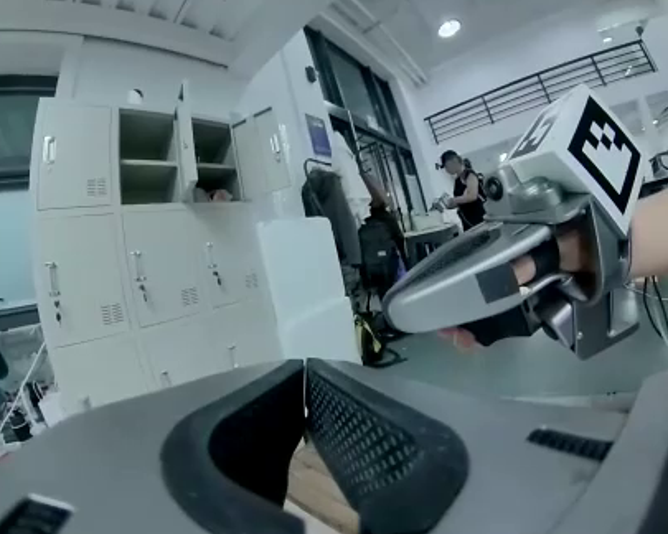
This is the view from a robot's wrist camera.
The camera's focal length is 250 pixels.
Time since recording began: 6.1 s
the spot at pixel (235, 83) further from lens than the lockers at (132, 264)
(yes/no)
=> yes
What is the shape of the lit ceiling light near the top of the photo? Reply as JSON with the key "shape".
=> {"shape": "round"}
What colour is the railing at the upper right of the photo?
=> Black
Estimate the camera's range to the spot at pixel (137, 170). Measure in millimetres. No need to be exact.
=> 826 millimetres
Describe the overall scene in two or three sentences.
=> This is an indoor room with pale metal lockers on the left, some of them standing open, and coats and bags hanging near the middle. Someone in dark clothing stands in the background, while a hand on the right holds a grey gripper device with a black-and-white marker cube. The dark jaws of another gripper fill the bottom of the view.
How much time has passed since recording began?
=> 6.1 s
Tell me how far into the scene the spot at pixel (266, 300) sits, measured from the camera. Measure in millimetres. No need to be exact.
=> 1167 millimetres
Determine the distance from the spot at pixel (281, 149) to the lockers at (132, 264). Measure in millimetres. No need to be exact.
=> 790 millimetres
